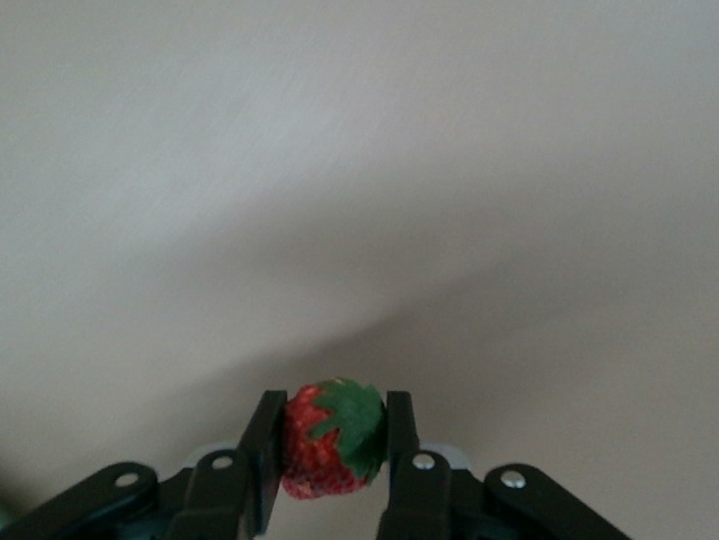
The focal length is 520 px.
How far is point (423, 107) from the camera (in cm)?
21.6
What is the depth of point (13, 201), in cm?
20.2
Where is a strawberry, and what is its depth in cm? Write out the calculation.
Pixel: (334, 426)
Edges: (333, 493), (336, 378)
Apparent size = √((336 - 333)² + (493 - 378)²) = 115 px
Actual size ≈ 3.1 cm
Distance from the camera = focal length × actual size / apparent size = 520 × 3.1 / 115 = 14.0 cm
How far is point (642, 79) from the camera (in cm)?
22.5
